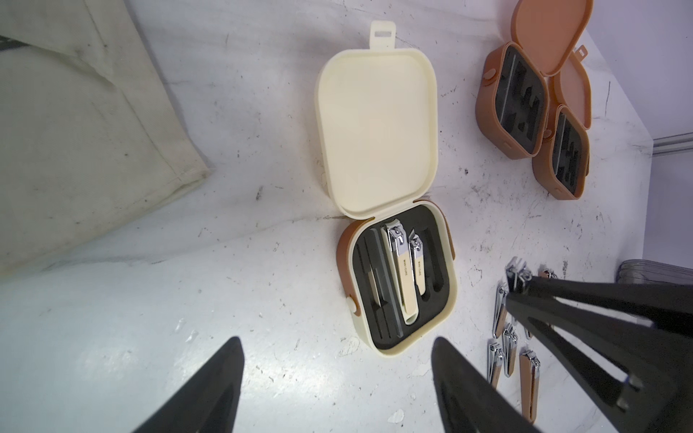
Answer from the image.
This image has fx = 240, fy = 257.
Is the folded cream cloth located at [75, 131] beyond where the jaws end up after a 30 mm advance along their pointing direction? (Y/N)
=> Y
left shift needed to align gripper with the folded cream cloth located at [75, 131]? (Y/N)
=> Y
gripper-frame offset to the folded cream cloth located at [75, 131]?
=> left: 135 mm / up: 67 mm / forward: 66 mm
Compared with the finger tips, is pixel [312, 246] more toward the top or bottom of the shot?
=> top
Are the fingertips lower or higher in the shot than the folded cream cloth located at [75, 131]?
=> lower
